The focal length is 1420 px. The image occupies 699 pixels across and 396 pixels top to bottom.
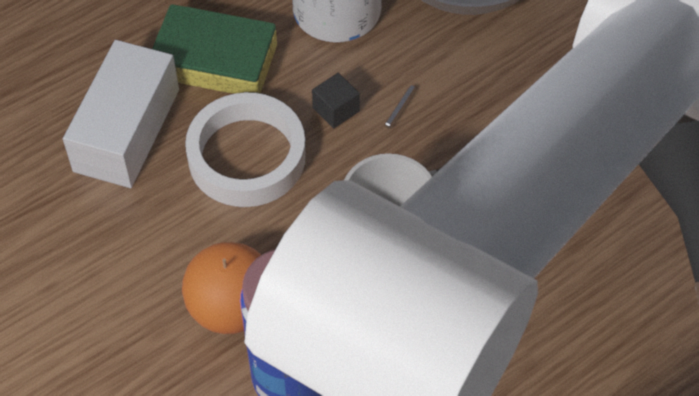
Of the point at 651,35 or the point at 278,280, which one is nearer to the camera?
the point at 278,280

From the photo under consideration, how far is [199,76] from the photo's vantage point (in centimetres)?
120.4

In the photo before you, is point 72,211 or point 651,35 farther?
point 72,211

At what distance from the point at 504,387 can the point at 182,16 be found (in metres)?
0.43

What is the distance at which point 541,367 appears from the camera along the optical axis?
1078 mm

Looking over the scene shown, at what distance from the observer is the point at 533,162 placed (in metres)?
0.62

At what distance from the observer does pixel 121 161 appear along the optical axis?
3.715ft

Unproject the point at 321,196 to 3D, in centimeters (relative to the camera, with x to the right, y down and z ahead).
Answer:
(-1.1, 0.0, 56.7)

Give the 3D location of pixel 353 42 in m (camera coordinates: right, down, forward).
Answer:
(0.003, -0.136, 1.245)

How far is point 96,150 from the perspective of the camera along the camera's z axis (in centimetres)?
113.1

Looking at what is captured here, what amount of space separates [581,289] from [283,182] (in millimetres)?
252

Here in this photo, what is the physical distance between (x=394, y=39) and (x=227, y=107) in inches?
6.65

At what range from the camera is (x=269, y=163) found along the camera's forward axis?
117.8 centimetres

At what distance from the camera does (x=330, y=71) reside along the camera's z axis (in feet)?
4.03

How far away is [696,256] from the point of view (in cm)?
97.7

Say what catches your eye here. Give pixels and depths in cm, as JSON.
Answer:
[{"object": "block", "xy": [335, 100], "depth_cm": 117.6}]

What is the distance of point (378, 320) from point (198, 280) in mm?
526

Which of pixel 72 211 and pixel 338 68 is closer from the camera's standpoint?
pixel 72 211
